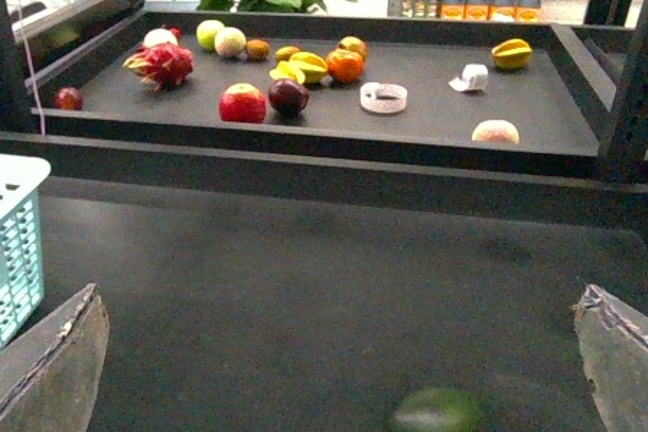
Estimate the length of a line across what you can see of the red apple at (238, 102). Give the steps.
Actual span ≈ 9.1 cm
Edges: (220, 102), (266, 102)
Span in pixels = 266 - 220 = 46 px
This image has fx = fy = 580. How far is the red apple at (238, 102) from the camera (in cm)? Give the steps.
Distance = focal length × actual span / span in pixels = 580 × 9.1 / 46 = 114.7 cm
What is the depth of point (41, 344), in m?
0.08
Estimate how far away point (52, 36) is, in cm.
130.7
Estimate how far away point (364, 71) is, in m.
1.39
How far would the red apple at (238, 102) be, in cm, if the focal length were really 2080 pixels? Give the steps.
Distance = focal length × actual span / span in pixels = 2080 × 9.1 / 46 = 411.5 cm
